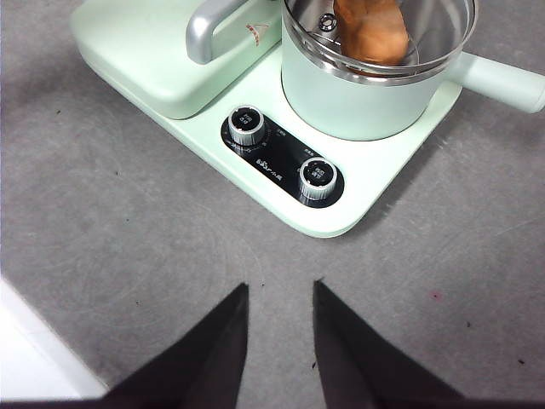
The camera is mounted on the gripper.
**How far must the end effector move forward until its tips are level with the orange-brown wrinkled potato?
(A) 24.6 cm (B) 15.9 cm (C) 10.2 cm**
A

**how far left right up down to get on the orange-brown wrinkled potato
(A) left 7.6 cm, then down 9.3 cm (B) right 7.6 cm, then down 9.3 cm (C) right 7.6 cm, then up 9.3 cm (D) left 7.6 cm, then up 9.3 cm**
C

